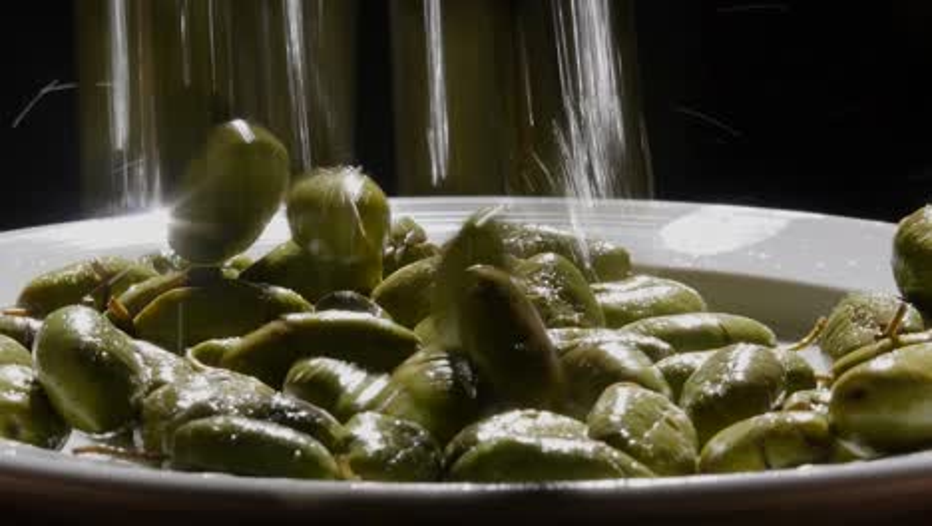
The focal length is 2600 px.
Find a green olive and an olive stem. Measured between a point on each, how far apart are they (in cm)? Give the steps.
Green olive: at (534, 453), depth ≈ 33.8 cm
Olive stem: at (120, 453), depth ≈ 35.6 cm
Difference across the image ≈ 5.6 cm
Depth difference = 35.6 - 33.8 = 1.8 cm
Total distance = sqrt(difference across the image^2 + depth difference^2) = sqrt(5.6^2 + 1.8^2) = 5.9 cm
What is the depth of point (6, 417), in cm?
38.3
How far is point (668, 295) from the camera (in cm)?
45.4
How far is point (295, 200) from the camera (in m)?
0.463
